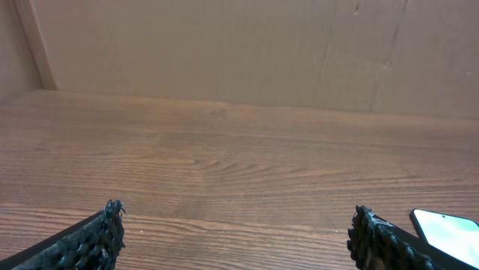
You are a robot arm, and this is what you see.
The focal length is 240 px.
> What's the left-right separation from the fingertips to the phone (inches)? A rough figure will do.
Right 10 inches.
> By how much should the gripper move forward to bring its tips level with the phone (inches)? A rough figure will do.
6 inches.
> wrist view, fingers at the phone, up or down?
Down.
